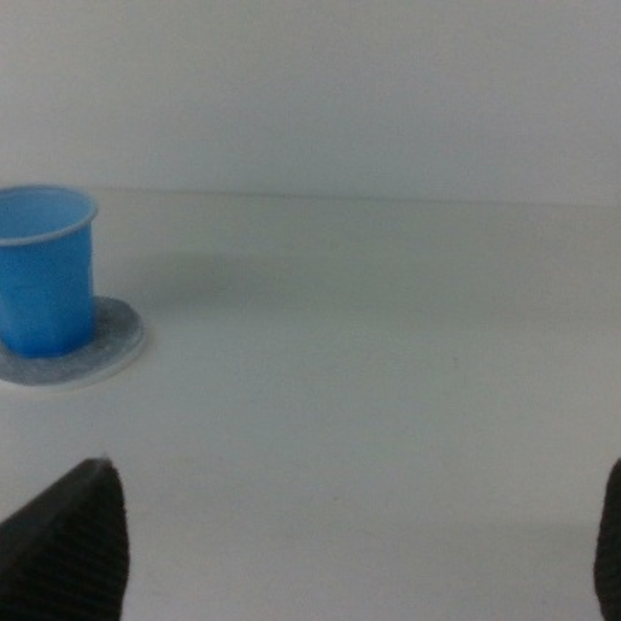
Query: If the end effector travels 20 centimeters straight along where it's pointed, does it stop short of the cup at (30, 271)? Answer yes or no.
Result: yes
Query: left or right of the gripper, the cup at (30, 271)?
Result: left
